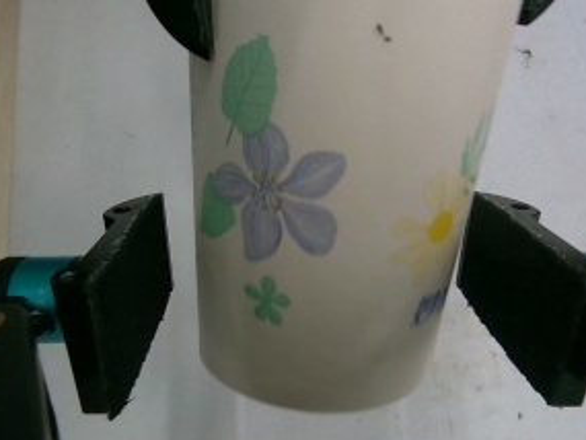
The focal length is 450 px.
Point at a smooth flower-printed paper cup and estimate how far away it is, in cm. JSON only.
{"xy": [344, 97], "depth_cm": 5.8}
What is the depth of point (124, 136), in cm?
18.7
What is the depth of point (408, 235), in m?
0.066
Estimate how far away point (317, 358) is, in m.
0.073
